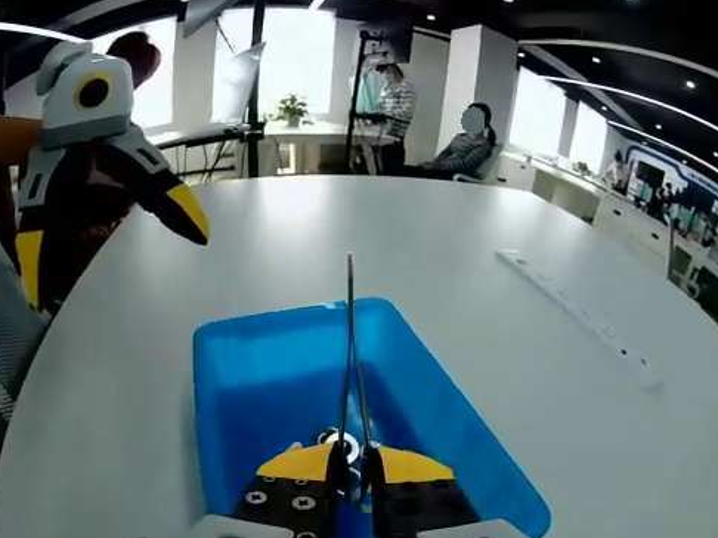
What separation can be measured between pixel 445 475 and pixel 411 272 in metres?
0.281

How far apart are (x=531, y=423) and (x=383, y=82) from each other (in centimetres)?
206.5

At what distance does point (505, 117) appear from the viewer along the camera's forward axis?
12.368 ft

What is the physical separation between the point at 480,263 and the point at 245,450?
1.154 feet

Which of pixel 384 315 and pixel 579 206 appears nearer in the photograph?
pixel 384 315

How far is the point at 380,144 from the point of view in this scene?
2.180 m

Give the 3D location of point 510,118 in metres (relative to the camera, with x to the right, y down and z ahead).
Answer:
(2.175, -2.257, 3.813)

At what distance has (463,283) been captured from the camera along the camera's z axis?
339 millimetres

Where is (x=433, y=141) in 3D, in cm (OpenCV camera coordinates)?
(107.9, -190.1, 424.3)

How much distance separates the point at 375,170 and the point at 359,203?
1878 millimetres

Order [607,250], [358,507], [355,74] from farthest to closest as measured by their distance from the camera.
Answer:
[355,74] → [607,250] → [358,507]

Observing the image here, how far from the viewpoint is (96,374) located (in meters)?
0.167

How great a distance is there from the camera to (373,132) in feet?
6.927

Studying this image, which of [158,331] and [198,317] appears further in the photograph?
[198,317]

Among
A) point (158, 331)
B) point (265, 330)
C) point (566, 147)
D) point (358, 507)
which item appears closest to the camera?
point (358, 507)

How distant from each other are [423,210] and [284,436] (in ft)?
1.607

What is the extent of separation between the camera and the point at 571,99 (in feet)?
13.506

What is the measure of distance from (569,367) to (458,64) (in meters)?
4.640

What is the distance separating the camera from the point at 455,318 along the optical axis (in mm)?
279

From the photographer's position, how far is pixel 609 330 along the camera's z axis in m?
0.286

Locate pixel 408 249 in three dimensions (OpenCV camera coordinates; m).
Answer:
(0.064, -0.027, 0.404)

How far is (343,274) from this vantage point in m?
0.329

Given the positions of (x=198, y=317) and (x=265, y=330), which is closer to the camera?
(x=265, y=330)
